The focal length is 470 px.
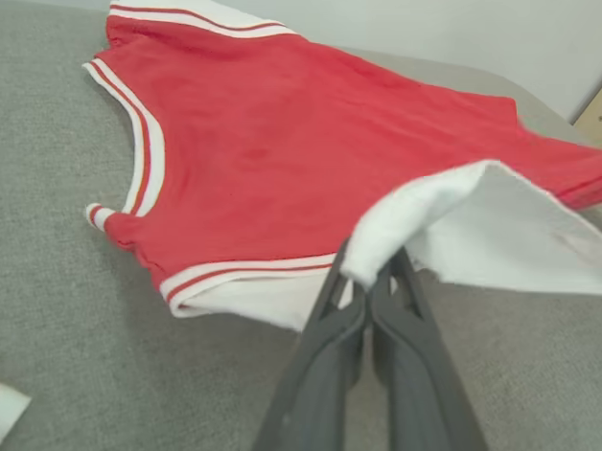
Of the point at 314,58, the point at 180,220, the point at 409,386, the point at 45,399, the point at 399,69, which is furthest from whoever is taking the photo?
the point at 399,69

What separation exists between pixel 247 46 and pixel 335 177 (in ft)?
0.47

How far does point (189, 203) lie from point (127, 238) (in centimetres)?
4.5

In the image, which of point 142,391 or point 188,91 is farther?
point 188,91

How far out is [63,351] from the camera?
0.18 meters

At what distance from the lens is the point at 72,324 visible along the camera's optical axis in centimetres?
18.7

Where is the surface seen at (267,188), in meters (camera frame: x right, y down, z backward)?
(-0.018, -0.021, -0.268)

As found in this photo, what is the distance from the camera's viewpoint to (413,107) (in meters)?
0.41

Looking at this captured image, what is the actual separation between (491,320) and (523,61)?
82.5 cm

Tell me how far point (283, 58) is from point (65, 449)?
0.31 meters

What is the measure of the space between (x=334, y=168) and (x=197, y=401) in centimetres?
16.8

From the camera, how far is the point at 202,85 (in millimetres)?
325

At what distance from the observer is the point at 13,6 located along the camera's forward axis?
33.6cm

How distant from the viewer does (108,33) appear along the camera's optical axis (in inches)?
12.99

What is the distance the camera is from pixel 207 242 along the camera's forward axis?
0.22 metres

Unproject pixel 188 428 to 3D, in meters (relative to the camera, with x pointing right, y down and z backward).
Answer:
(-0.042, 0.076, -0.178)

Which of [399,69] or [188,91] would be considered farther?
[399,69]

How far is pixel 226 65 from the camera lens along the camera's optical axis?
13.78 inches

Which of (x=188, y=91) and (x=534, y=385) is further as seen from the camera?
(x=188, y=91)

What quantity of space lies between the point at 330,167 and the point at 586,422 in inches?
8.72

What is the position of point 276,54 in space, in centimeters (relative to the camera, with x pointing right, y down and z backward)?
(-1.8, -13.7, -37.7)

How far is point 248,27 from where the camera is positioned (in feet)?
1.23

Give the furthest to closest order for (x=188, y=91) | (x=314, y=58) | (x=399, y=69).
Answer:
(x=399, y=69)
(x=314, y=58)
(x=188, y=91)
